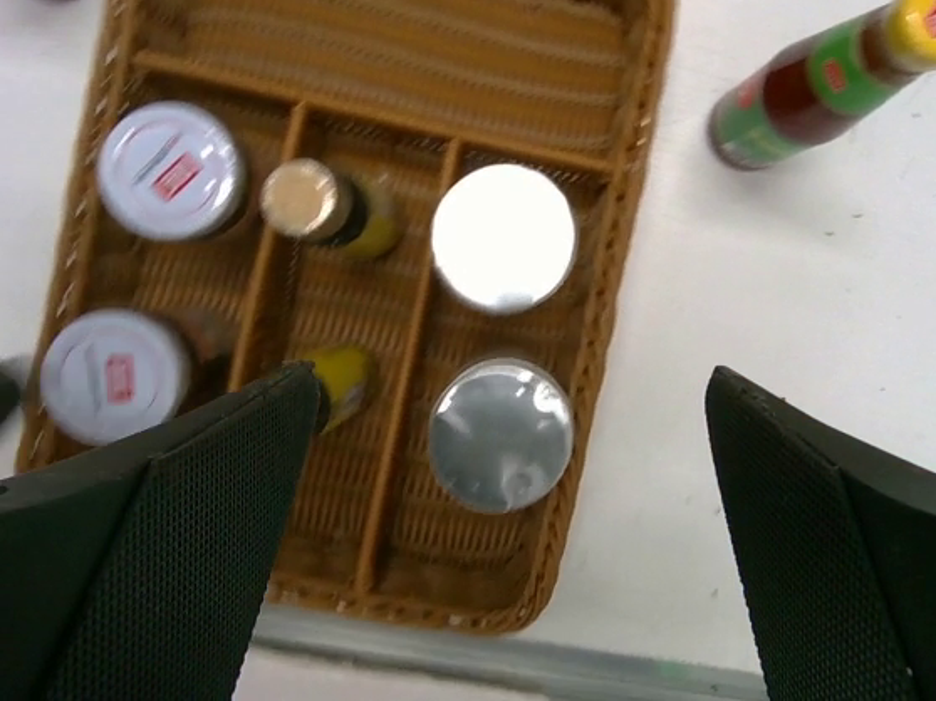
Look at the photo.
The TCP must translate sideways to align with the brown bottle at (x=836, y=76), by 5 inches to the right.
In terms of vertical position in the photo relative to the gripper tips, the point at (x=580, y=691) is further down.
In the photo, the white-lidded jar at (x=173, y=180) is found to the left of the gripper.
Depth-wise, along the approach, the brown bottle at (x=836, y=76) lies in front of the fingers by 7 inches.
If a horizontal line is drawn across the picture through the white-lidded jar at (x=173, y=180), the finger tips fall below it.
